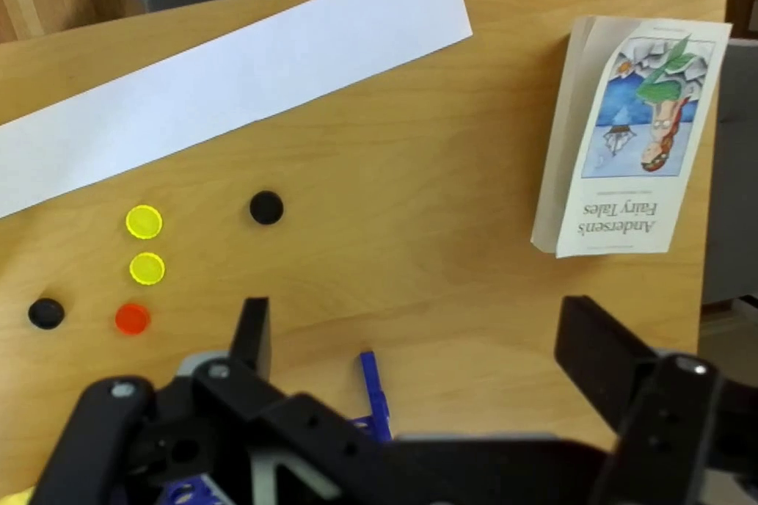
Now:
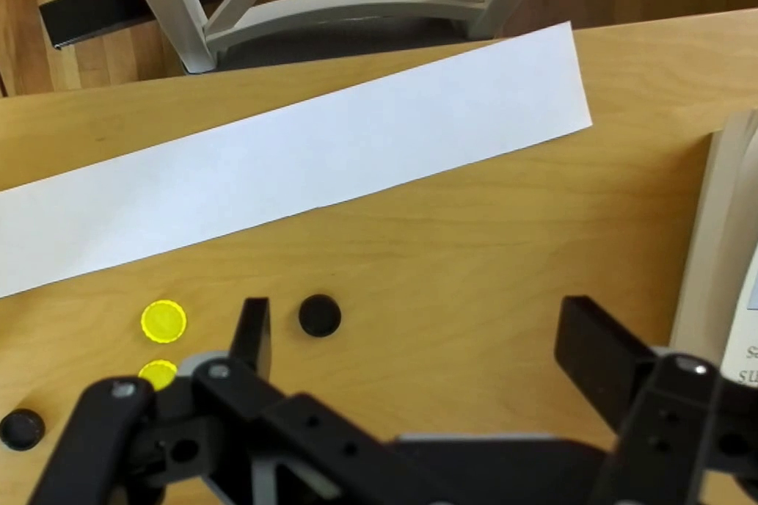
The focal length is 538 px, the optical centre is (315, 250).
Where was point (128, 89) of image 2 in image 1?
[87, 32]
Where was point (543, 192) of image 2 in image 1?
[436, 94]
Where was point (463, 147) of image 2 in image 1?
[369, 61]
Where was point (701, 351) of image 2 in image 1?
[552, 211]
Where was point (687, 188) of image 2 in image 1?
[551, 81]
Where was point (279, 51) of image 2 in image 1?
out of view
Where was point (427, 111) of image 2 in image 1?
[337, 33]
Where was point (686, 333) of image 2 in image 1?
[544, 201]
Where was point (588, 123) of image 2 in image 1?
[470, 33]
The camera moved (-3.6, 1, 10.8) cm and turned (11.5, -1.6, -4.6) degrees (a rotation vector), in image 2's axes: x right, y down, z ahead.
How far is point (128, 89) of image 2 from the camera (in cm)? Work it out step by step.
Same point in image 1: (87, 32)
Lens distortion: small
With the camera's turn undone = (87, 32) rotated by (-11.5, 1.6, 4.6) degrees = (130, 136)
Parallax in y = 136 - 89 = 47 px
Pixels from centre = 136 - 250 = -114 px
Depth = (focal length × move down - pixels from centre × move ahead) / parallax = (538 × 1 - (-114) × 10.8) / 47 = (538 - (-1231.2)) / 47 = 1769.2 / 47 = 37.6 cm
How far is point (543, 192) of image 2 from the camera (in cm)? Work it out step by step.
Same point in image 1: (436, 94)
Lens distortion: small
With the camera's turn undone = (436, 94) rotated by (-11.5, 1.6, 4.6) degrees = (455, 216)
Parallax in x = 455 - 543 = -88 px
Pixels from centre = 455 - 315 = 140 px
Depth = (focal length × move right - pixels from centre × move ahead) / parallax = (538 × (-3.6) - 140 × 10.8) / (-88) = (-1936.8 - 1512) / (-88) = -3448.8 / (-88) = 39.2 cm
